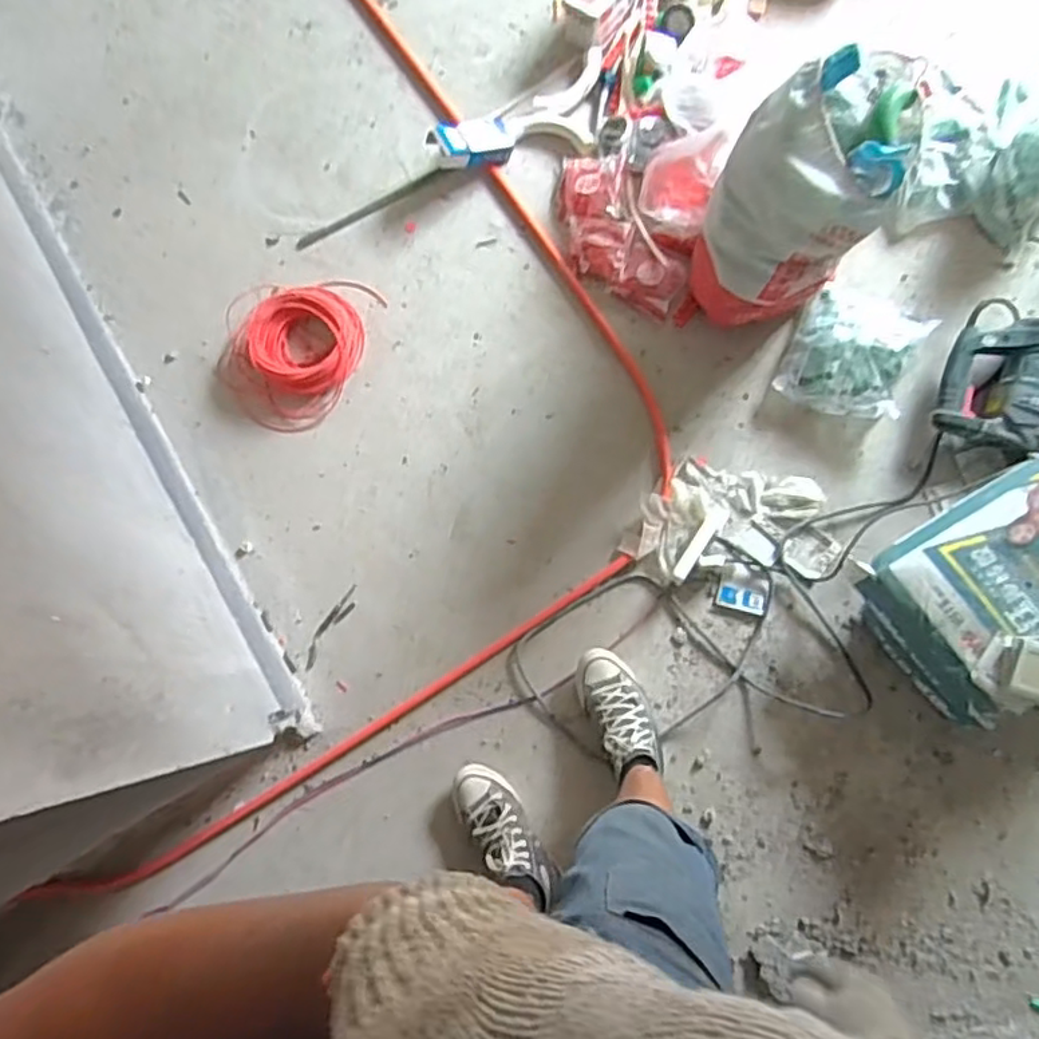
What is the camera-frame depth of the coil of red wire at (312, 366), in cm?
152.9
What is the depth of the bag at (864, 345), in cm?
144.7
